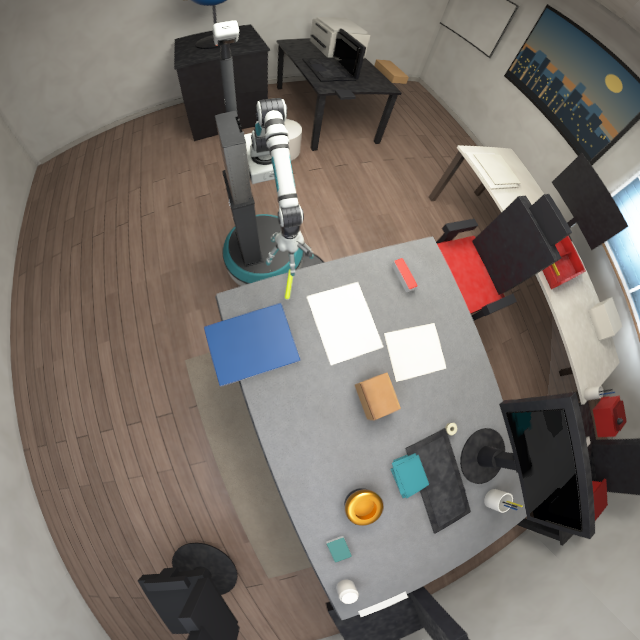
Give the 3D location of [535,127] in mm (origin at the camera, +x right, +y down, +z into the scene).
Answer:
(2456, -2194, 2213)

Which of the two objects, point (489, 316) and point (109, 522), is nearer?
point (109, 522)

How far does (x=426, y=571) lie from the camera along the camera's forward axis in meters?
1.114

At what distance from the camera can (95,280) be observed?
6.820 feet

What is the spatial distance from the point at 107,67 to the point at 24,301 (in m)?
2.755

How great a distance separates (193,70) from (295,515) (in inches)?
132.86

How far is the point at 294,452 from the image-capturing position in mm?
1251

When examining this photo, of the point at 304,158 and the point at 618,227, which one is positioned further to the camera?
the point at 304,158

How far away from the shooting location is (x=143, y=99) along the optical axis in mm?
2514

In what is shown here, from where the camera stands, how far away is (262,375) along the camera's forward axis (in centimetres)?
133.4

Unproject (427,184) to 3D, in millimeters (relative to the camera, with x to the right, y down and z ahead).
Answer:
(1144, -1442, 2772)

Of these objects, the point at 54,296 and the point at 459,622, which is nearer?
the point at 459,622

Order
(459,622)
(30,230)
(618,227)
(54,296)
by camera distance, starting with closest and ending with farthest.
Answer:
1. (459,622)
2. (618,227)
3. (54,296)
4. (30,230)

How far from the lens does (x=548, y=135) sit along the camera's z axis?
2108 mm

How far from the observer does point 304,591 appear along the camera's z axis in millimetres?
1593

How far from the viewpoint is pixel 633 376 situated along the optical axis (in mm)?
1859

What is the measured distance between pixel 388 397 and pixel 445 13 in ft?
16.234

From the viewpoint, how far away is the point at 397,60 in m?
3.105

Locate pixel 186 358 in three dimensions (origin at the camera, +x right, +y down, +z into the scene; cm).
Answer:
(-98.5, 28.4, 201.5)

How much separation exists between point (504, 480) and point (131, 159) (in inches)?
171.10

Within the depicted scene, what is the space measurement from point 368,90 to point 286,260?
71.31 inches

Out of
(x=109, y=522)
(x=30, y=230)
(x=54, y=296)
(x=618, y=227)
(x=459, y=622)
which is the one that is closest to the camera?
(x=459, y=622)

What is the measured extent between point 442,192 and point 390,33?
2604 mm
